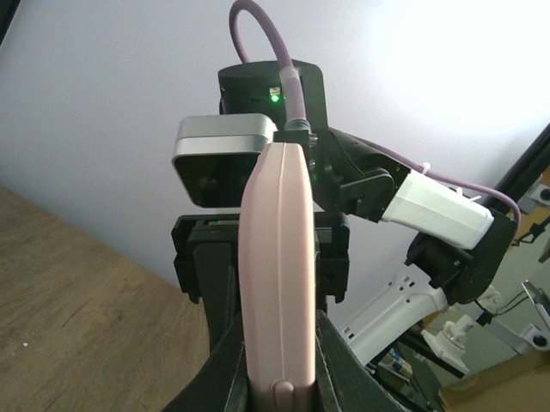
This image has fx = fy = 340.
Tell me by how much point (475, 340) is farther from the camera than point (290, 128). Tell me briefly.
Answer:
About 297.0 cm further away.
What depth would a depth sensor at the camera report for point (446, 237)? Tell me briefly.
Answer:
Estimated at 38.3 cm.
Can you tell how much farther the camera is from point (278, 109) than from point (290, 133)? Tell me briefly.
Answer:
Just about 7.7 cm.
